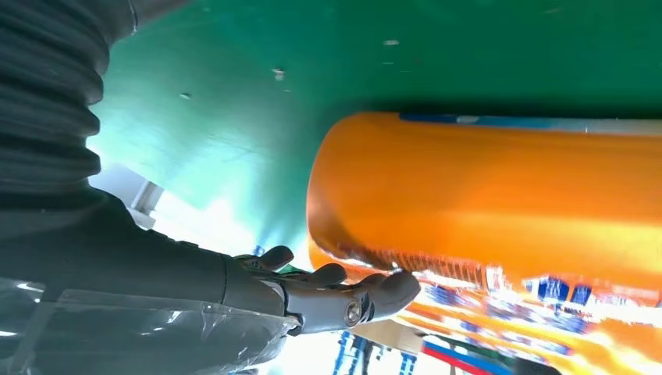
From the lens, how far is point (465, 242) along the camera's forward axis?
5.09 inches

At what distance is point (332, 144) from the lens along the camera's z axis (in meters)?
0.16

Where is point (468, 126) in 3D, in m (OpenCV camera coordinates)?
(0.058, -0.027, 0.139)

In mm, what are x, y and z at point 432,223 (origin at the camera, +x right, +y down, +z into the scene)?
(40, 12, 132)

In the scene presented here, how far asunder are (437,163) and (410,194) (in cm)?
1.7

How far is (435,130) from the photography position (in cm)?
14.3

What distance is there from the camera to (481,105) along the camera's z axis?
14.9 cm

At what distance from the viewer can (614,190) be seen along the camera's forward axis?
104mm

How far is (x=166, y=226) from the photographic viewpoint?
1.25 metres

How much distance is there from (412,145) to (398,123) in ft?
0.05

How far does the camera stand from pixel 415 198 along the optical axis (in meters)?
0.13

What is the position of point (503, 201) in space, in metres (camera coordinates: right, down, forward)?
(0.064, 0.004, 0.122)

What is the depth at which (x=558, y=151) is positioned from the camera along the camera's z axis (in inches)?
4.64

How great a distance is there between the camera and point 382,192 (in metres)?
0.14
